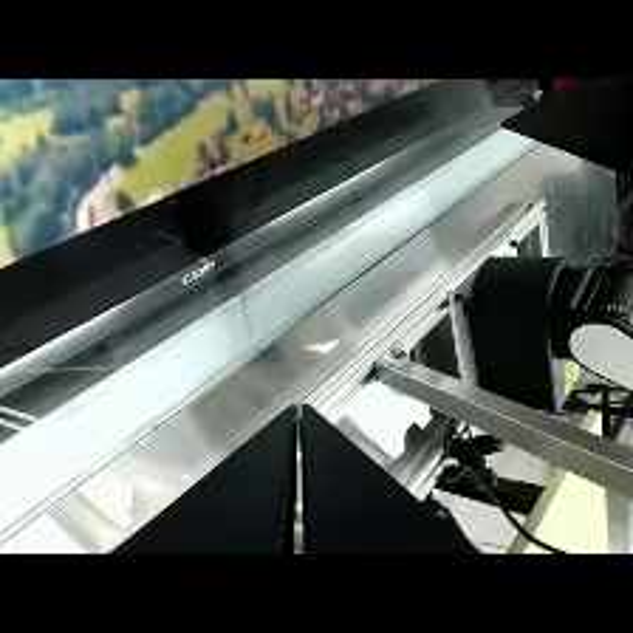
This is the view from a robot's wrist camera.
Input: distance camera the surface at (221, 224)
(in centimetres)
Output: It's roughly 41.8 cm from the lens.
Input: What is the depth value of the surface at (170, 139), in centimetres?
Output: About 38.0 cm from the camera.
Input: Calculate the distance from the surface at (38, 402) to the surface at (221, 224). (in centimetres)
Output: About 15.8 cm, straight-line.
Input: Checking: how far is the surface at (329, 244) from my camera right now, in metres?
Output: Roughly 0.483 m from the viewpoint.
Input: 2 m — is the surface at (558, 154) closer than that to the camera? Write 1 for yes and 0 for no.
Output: 1
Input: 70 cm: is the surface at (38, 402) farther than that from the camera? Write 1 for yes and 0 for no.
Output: 0
